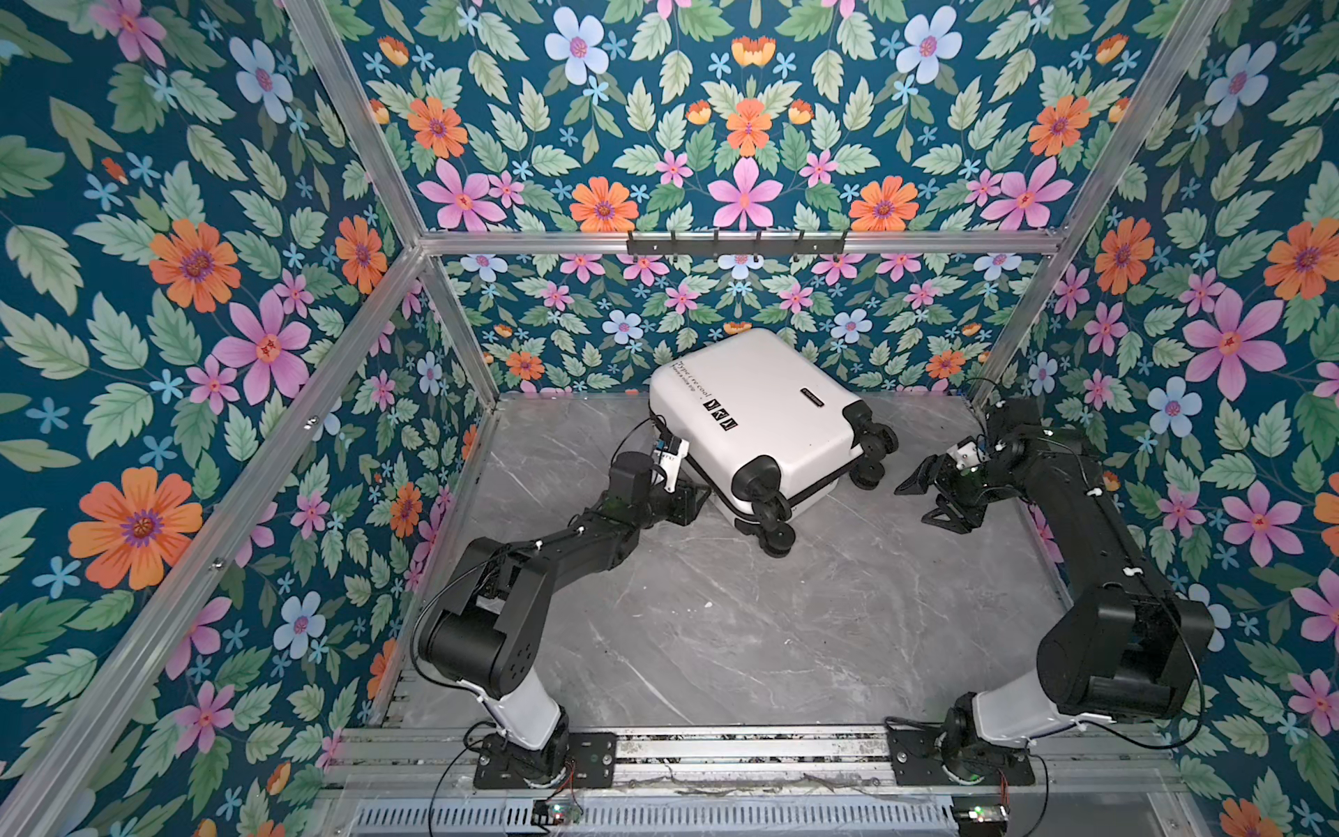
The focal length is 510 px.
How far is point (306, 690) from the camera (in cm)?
71.9
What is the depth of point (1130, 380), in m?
0.826
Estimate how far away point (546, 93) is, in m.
0.769
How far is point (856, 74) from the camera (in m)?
0.751
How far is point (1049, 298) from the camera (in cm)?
101.7
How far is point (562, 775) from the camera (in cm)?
73.3
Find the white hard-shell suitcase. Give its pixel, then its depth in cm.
(757, 418), 90.1 cm
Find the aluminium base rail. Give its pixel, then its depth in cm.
(374, 759), 76.5 cm
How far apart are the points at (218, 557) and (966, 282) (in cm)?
124.2
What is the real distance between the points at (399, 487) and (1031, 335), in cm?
128.9
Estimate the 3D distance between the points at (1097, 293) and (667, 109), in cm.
79.5
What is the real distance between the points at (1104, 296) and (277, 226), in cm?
126.1
